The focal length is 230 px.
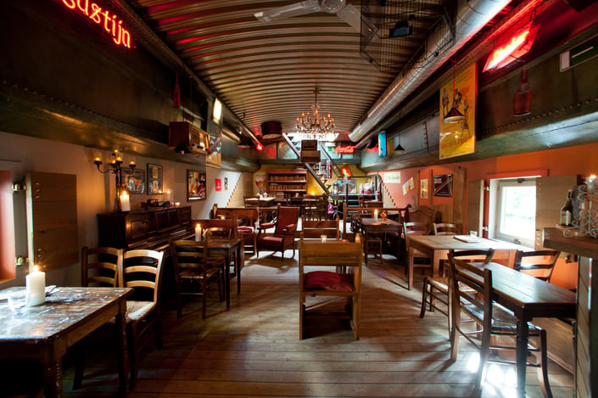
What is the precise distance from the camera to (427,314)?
10.2 ft

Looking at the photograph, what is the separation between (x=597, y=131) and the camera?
2.50 meters

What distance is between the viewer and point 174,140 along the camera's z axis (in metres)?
4.08

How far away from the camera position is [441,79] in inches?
165

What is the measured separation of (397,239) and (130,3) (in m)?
5.95

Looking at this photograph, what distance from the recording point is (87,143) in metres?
3.25

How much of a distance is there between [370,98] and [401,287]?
431cm

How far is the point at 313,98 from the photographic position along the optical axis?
18.8ft

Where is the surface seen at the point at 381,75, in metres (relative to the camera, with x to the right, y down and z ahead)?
(1.59, -2.40, 4.38)

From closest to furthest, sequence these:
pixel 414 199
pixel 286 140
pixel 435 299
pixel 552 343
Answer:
pixel 552 343 → pixel 435 299 → pixel 414 199 → pixel 286 140

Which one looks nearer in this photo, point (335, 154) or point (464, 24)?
point (464, 24)

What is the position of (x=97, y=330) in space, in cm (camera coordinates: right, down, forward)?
(-185, 121, 209)

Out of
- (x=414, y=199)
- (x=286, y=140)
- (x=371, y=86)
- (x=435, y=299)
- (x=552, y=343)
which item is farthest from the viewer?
(x=286, y=140)

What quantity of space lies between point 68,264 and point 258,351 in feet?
9.15

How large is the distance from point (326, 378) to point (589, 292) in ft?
6.40

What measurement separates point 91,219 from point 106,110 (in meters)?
1.64

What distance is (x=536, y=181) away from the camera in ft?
10.5

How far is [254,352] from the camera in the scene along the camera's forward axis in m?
2.37

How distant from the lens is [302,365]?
2195mm

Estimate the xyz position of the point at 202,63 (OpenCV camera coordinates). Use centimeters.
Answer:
(-165, -231, 386)

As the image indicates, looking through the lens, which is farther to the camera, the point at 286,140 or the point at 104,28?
the point at 286,140

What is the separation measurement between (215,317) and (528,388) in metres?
3.27

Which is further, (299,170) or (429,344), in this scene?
(299,170)
